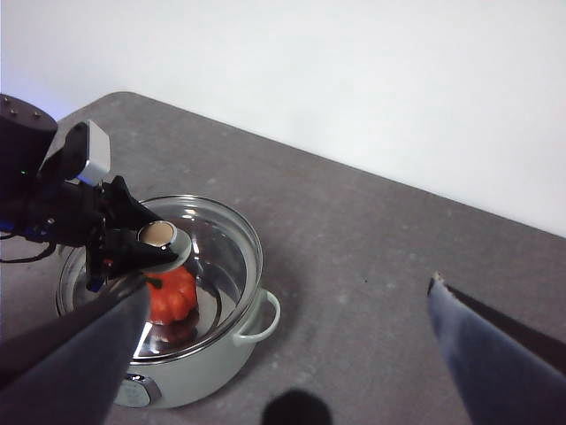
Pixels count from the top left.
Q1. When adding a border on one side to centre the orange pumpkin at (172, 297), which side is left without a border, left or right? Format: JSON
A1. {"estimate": "right"}

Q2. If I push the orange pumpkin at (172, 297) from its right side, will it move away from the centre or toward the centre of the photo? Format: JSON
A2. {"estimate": "away from the centre"}

